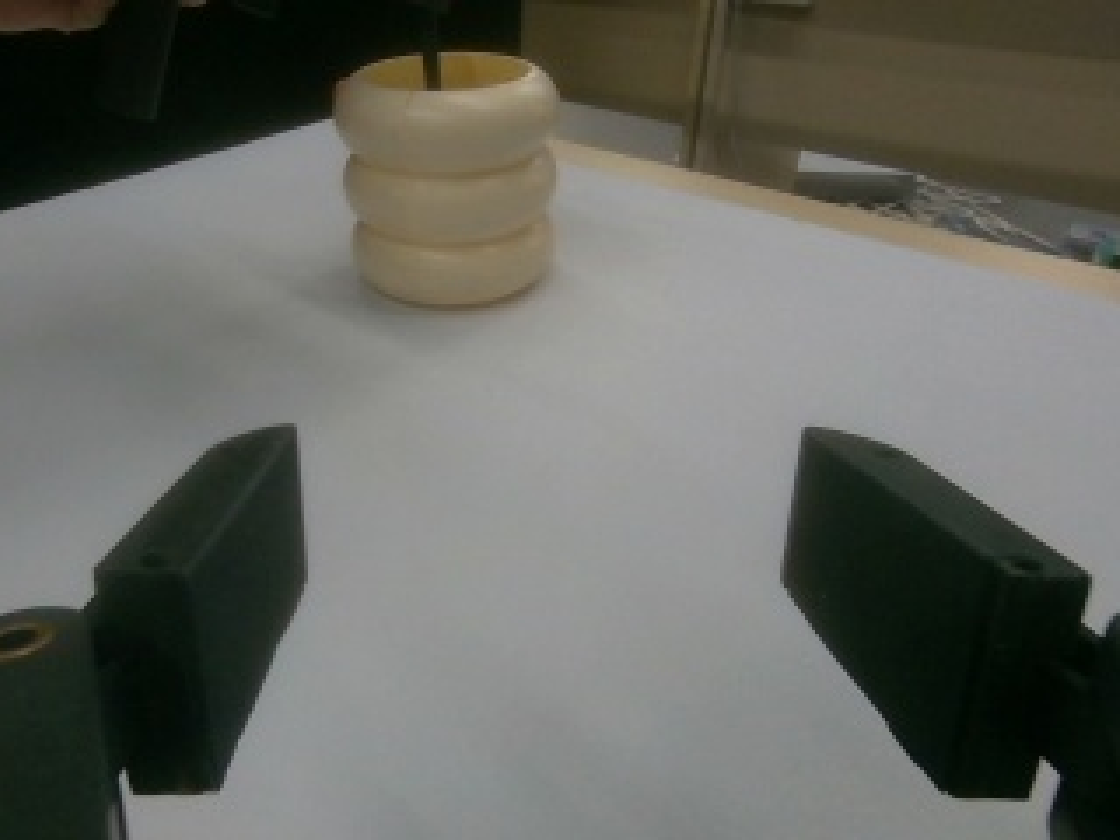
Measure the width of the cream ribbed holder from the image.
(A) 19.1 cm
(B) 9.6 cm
B

